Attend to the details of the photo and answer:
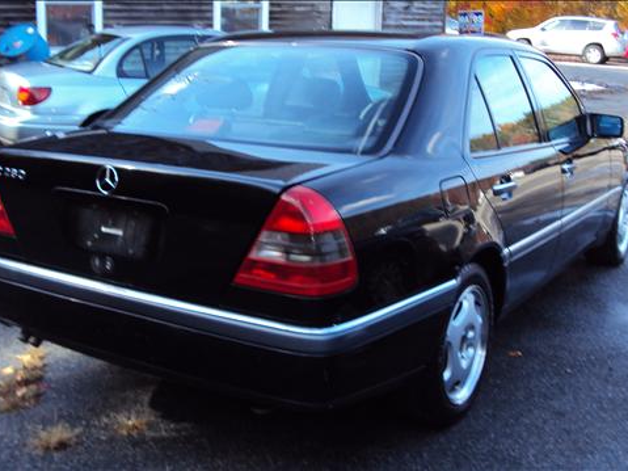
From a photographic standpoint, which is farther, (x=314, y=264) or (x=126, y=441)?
(x=126, y=441)

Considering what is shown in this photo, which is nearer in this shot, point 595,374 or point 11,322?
point 11,322

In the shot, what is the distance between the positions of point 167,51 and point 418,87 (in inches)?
237

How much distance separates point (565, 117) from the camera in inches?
182

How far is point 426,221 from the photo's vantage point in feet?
9.87

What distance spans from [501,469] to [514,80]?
1.97m

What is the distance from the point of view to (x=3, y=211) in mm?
3279

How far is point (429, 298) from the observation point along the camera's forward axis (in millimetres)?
3007

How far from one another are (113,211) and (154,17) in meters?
11.5

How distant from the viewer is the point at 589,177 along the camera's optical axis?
4.70 m

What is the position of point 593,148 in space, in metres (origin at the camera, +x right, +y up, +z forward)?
(1.65, 0.51, 4.80)

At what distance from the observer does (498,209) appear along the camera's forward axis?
355 centimetres

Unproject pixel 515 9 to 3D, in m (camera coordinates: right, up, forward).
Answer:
(1.39, 1.55, 5.60)

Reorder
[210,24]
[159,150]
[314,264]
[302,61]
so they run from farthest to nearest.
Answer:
[210,24] > [302,61] > [159,150] > [314,264]

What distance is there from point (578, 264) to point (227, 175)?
3.78 meters

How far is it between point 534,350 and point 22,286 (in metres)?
2.55

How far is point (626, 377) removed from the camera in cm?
393

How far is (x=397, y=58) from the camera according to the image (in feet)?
11.6

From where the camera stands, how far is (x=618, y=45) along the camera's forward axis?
15.8 feet

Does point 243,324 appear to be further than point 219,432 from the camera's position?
No

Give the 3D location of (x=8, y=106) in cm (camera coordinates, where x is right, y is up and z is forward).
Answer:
(-309, 130, 832)

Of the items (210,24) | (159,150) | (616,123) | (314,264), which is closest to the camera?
(314,264)

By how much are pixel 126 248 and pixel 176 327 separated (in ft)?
1.19
